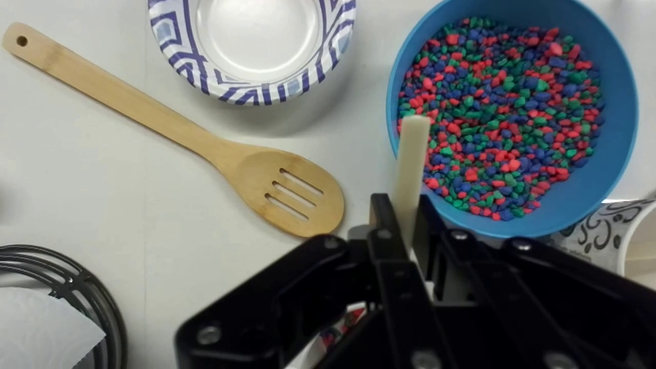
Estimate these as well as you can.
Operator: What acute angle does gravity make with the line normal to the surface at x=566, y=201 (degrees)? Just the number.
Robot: 64
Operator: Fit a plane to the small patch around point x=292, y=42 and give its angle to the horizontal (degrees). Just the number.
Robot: 3
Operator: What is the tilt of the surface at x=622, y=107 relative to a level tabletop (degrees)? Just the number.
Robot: 59
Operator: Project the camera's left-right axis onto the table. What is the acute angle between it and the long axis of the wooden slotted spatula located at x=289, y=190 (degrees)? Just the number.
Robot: 31
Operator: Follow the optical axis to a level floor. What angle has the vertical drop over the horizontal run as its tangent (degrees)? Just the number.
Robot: 87
